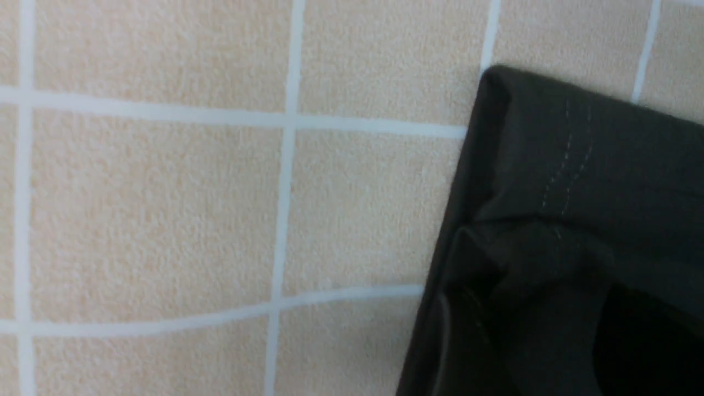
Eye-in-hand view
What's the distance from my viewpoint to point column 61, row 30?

0.085 meters

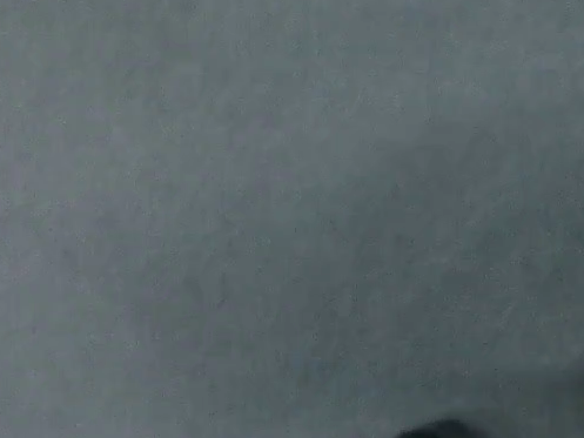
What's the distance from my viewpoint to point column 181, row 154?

0.118 meters

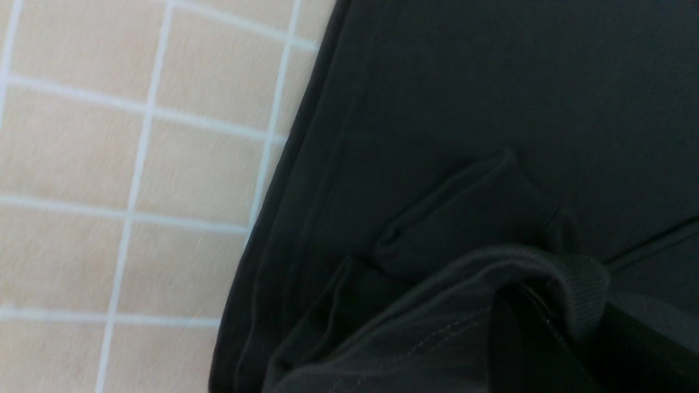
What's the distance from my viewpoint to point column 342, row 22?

0.213 meters

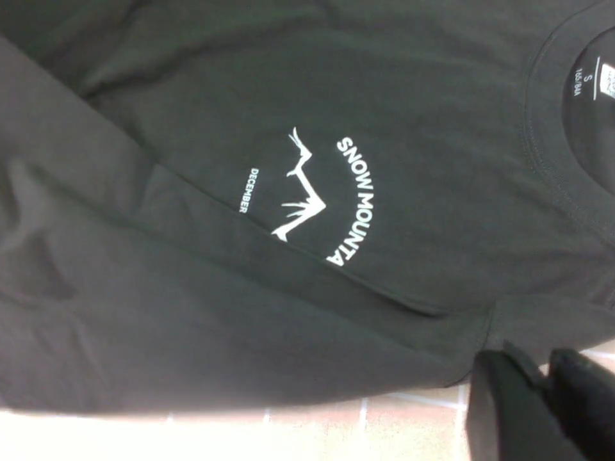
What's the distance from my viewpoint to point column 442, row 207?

0.321 meters

